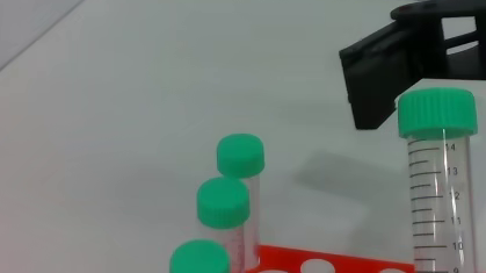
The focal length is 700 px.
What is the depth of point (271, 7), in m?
0.74
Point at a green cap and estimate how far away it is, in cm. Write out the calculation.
Pixel: (198, 264)
Opposite edges: (169, 272), (229, 272)
Size in the image = 229 - 169 = 60 px
Real size ≈ 2.0 cm
Depth = focal length * real size / size in the image = 700 * 2.0 / 60 = 23.3 cm
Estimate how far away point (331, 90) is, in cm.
59.4
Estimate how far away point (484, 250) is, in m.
0.43
